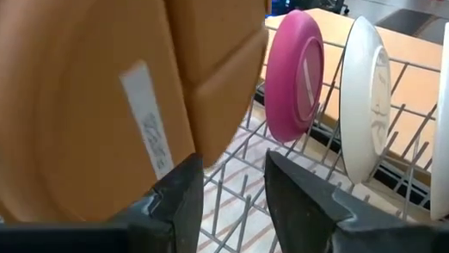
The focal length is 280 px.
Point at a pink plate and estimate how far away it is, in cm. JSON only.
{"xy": [297, 57], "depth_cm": 34.2}
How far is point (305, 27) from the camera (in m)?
0.358
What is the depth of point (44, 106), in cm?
7.8
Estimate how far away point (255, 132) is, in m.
0.468
